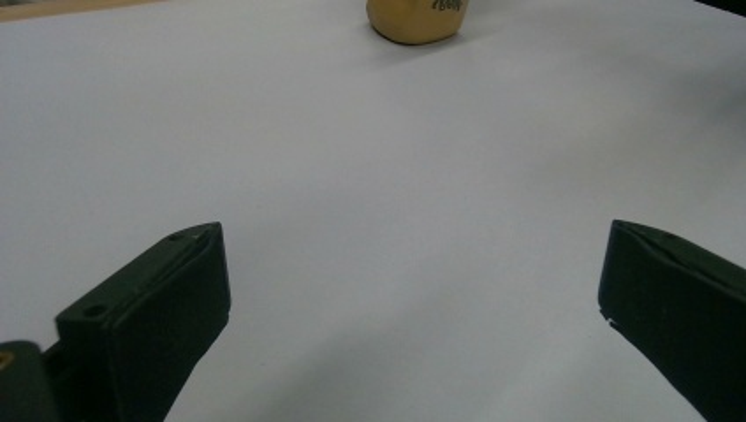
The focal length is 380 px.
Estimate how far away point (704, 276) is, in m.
0.063
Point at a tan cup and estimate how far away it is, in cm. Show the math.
Pixel: (410, 21)
Endpoints: (372, 21), (461, 21)
Size in the image = 461 − 372 = 89 px
Real size ≈ 7.5 cm
Distance from the camera = focal length × real size / size in the image = 380 × 7.5 / 89 = 32.0 cm
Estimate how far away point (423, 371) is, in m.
0.134
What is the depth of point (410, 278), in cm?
16.0
